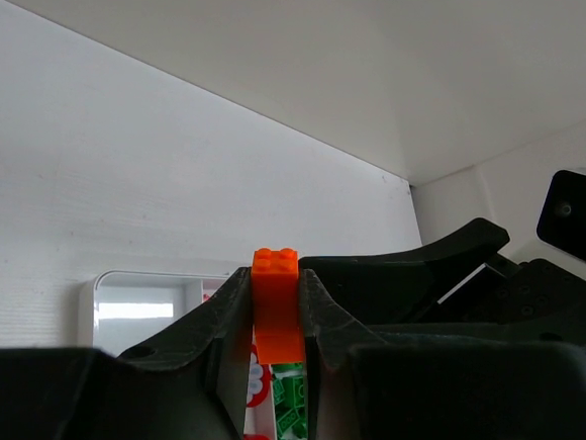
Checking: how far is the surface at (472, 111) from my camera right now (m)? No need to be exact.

0.66 metres

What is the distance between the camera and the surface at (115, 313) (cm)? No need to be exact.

36 centimetres

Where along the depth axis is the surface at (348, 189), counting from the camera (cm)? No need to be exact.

72 centimetres

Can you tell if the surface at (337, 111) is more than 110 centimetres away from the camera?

Nope

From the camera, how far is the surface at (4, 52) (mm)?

368 millimetres

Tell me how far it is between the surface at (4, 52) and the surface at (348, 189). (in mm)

520 millimetres

